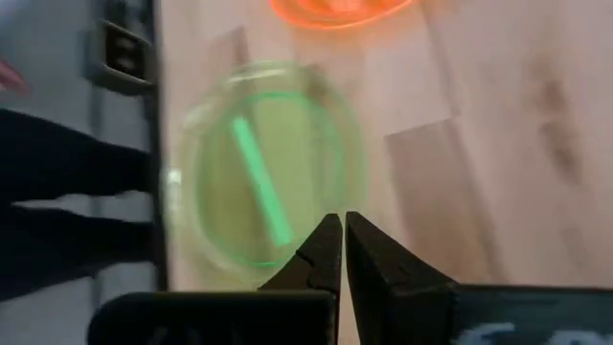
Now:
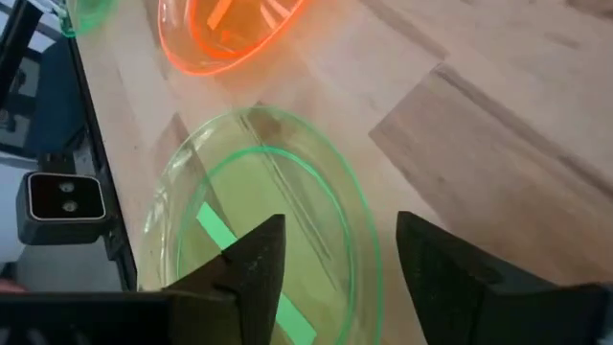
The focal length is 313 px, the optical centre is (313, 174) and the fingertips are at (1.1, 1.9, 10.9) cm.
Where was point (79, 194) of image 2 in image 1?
[134, 54]
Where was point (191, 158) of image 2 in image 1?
[247, 80]
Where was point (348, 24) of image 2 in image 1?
[411, 45]
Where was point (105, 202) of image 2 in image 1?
[149, 69]
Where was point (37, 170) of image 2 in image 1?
[106, 17]
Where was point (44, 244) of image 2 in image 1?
[101, 86]
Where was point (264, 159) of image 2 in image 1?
[303, 110]
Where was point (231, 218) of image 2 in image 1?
[261, 140]
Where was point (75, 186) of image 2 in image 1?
[134, 46]
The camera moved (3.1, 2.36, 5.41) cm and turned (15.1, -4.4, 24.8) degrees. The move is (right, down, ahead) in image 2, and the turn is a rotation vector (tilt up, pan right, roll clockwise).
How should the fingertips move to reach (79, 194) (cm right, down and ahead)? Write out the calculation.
Same point in image 1: (134, 54)
Lens distortion: small
With the camera's turn undone = (134, 54) rotated by (-15.1, 4.4, -24.8) degrees = (155, 216)
Disparity in x = 155 − 79 = 76 px
Pixels from centre = 155 − 313 = -158 px
Depth = (focal length × move right − pixels from centre × move ahead) / disparity = (313 × 3.1 − (-158) × 5.41) / 76 = (970.3 − (-854.78)) / 76 = 1825.08 / 76 = 24.0 cm
Right of the camera ≈ -18.3 cm
Down from the camera ≈ 1.5 cm
Offset = (right, down, depth) − fingertips = (-18.3, 1.5, 24.0) − (1.1, 1.9, 10.9) = (-19.4, -0.4, 13.1) cm
Is that point where the fingertips would close? no
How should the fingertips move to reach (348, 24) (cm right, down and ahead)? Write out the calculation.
Same point in image 1: (411, 45)
Lens distortion: small
With the camera's turn undone = (411, 45) rotated by (-15.1, 4.4, -24.8) degrees = (385, 99)
Disparity in y = 99 − 24 = 75 px
Pixels from centre = 99 − 174 = -75 px
Depth = (focal length × move down − pixels from centre × move ahead) / disparity = (313 × 2.36 − (-75) × 5.41) / 75 = (738.68 − (-405.75)) / 75 = 1144.43 / 75 = 15.3 cm
Right of the camera = (x − centre x) × depth / focal length = (348 − 313) × 15.3 / 313 = 1.7 cm
Down from the camera = (y − centre y) × depth / focal length = (24 − 174) × 15.3 / 313 = -7.3 cm
Offset = (right, down, depth) − fingertips = (1.7, -7.3, 15.3) − (1.1, 1.9, 10.9) = (0.6, -9.2, 4.4) cm
Is that point where the fingertips would close? no
